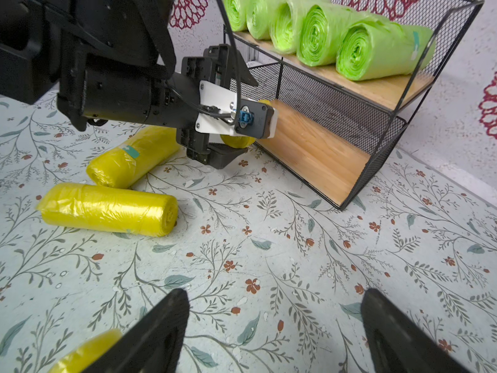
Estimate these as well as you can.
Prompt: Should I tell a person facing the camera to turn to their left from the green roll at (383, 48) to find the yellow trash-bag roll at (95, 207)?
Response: no

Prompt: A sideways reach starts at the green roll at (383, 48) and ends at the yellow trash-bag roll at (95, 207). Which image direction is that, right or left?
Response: left

